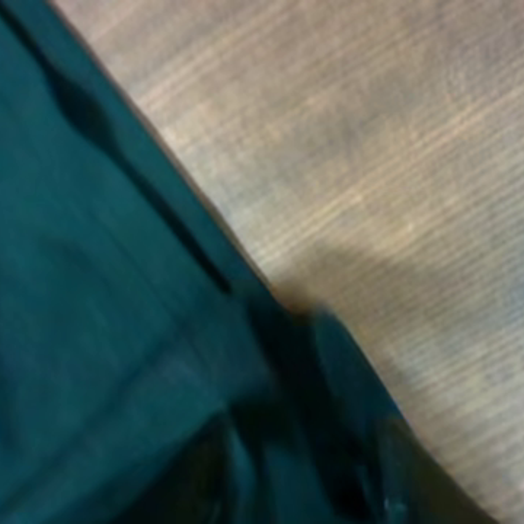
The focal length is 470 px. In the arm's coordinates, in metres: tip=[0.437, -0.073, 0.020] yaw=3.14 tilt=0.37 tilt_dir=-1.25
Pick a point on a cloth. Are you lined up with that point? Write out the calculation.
Cloth: pixel (93, 384)
Spot straight below the gripper: (324, 388)
Offset right in the picture ≈ -0.066 m
Offset up in the picture ≈ -0.003 m
Picture right, in the arm's axes = (cos(yaw), sin(yaw)) = (cos(3.14), sin(3.14)) = (-1.000, 0.002)
Picture up, in the arm's axes = (-sin(yaw), cos(yaw)) = (-0.002, -1.000)
Move = offset right × picture right + offset up × picture up = -0.066 × (-1.000, 0.002) + (-0.003) × (-0.002, -1.000) = (0.066, 0.003) m
Goal = tip + move = (0.437, -0.073) + (0.066, 0.003) = (0.503, -0.070) m
Length of the move = √(0.066² + 0.003²) = 0.066 m
Lined up (within 0.02 m)? 0.066 ≥ 0.02, so no
